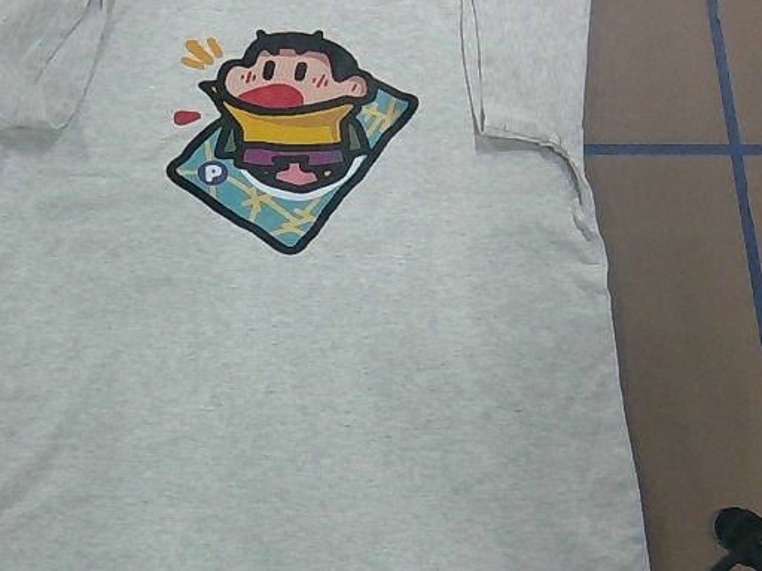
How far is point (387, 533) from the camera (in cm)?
78.6
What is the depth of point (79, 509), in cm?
78.7
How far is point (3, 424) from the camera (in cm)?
81.1
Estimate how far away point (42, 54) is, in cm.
92.4
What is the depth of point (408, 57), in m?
0.931
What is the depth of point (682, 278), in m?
0.861
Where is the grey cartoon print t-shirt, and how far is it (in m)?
(279, 333), 0.839 m
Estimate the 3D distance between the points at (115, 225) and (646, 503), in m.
0.477
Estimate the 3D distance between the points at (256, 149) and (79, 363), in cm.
23.6
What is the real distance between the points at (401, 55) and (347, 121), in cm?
8.4
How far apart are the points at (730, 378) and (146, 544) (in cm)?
47.6
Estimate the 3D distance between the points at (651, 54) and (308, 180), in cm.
33.5
